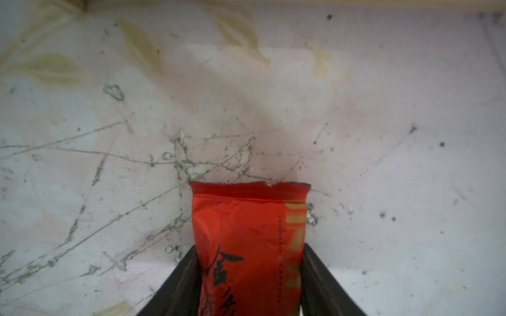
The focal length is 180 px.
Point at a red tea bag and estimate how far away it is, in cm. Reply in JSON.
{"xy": [248, 217], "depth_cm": 7.8}
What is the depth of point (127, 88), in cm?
8.2
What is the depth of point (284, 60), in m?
0.078
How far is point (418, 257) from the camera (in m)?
0.099
